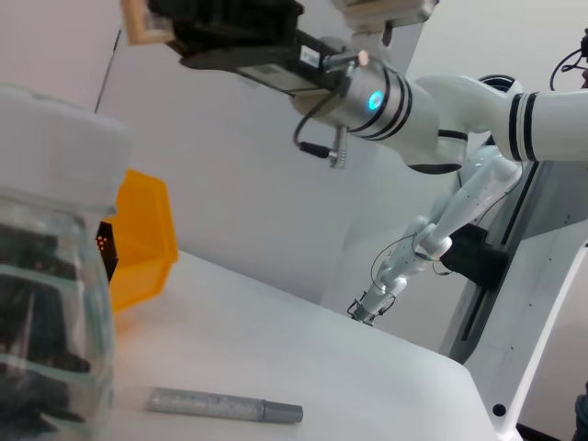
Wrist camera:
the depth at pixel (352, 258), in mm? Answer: 2575 mm
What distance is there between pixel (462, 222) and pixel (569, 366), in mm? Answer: 1292 mm
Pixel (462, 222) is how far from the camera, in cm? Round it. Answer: 184 cm
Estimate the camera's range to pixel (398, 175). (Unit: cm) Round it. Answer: 251 cm
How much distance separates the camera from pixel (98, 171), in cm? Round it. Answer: 11 cm
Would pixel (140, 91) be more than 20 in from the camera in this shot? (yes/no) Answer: yes
